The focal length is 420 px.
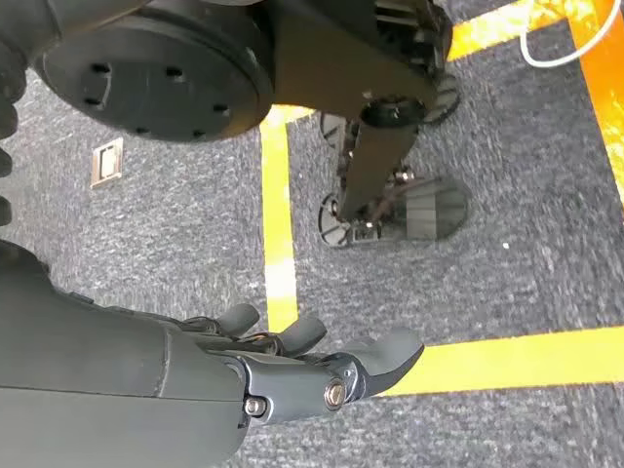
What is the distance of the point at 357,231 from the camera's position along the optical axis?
735 millimetres

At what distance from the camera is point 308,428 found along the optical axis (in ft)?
2.35

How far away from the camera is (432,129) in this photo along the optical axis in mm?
739

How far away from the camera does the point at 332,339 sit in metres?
0.73

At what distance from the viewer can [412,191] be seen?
69.7cm
